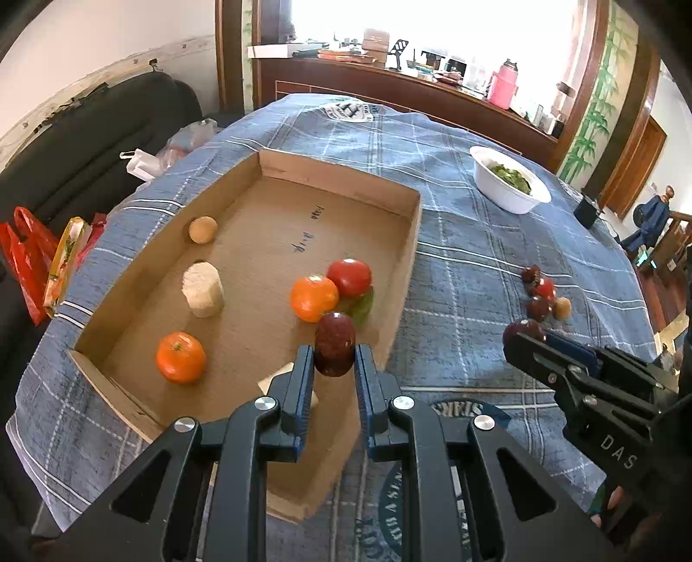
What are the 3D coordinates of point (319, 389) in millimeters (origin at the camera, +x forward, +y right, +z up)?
(172, -9, -72)

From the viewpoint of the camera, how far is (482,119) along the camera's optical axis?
61.7cm

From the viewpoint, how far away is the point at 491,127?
620 mm

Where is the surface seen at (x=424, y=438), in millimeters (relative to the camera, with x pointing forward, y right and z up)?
(62, 25, -43)

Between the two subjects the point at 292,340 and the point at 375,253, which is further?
the point at 375,253

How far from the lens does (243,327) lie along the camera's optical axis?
19.3cm

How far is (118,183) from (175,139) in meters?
0.254

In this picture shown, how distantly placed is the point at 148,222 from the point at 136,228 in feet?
0.050

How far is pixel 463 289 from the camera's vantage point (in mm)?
237

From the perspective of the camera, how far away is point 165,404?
0.150 meters

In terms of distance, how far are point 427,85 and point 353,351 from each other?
856 millimetres

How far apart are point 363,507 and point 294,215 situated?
266mm

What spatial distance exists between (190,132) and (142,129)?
0.874 ft

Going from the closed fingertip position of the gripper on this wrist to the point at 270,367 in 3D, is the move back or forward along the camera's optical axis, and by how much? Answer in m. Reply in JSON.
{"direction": "forward", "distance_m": 0.047}

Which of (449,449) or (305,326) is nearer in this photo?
(449,449)

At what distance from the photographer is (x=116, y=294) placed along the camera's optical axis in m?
0.166

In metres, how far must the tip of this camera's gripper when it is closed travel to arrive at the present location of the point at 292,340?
0.067

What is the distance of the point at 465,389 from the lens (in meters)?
0.176

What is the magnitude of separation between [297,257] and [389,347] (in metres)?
0.121

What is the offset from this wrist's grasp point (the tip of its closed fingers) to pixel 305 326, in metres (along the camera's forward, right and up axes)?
(0.068, -0.020, 0.003)

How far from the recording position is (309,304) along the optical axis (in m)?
0.180

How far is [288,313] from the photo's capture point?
20.4 cm

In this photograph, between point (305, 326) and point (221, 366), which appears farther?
point (305, 326)

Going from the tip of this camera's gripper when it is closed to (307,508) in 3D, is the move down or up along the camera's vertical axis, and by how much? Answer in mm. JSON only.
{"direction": "down", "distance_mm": 81}

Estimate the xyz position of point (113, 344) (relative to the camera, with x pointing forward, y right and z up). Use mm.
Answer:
(165, -185, -51)

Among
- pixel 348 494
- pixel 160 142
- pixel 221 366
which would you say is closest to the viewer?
pixel 348 494

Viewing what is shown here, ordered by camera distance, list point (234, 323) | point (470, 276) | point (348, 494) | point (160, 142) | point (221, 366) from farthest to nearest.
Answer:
point (160, 142)
point (470, 276)
point (234, 323)
point (221, 366)
point (348, 494)
